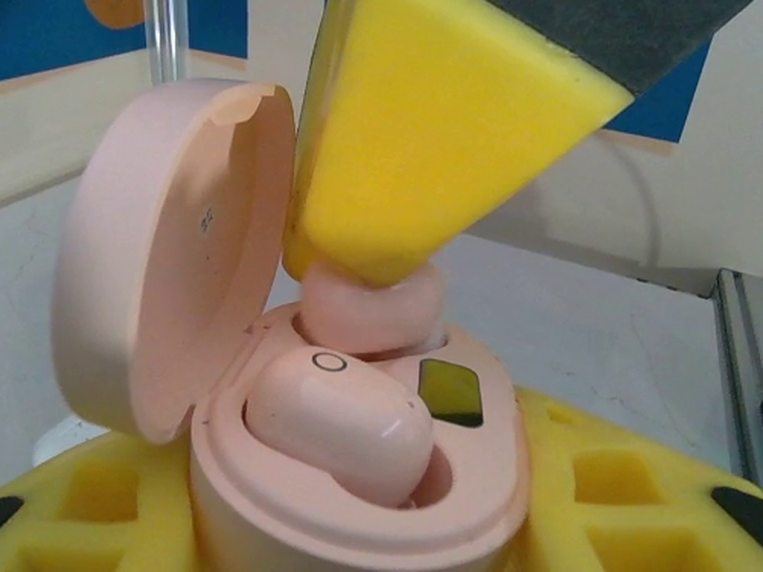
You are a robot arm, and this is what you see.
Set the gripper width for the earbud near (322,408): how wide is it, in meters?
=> 0.013 m
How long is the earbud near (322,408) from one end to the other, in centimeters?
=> 2.1 cm
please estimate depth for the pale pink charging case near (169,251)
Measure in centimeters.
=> 6.7 cm
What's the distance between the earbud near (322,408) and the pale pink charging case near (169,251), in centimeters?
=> 2.4 cm
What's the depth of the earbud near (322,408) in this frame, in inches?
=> 2.6 in
